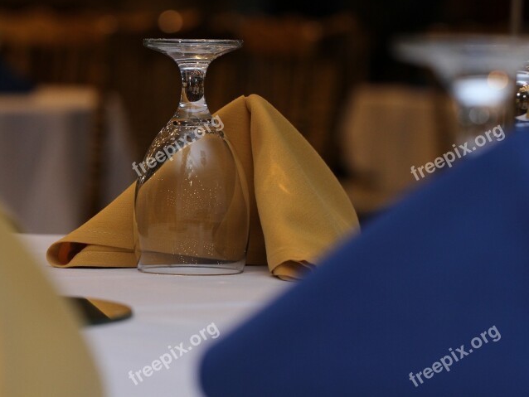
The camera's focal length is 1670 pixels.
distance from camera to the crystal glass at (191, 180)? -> About 1184 millimeters.
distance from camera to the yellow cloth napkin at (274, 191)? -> About 1184 millimeters.
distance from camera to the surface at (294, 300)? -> About 810 millimeters.
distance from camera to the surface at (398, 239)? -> About 817 millimeters.
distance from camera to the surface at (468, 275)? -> About 815 millimeters.
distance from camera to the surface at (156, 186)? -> About 1183 millimeters.
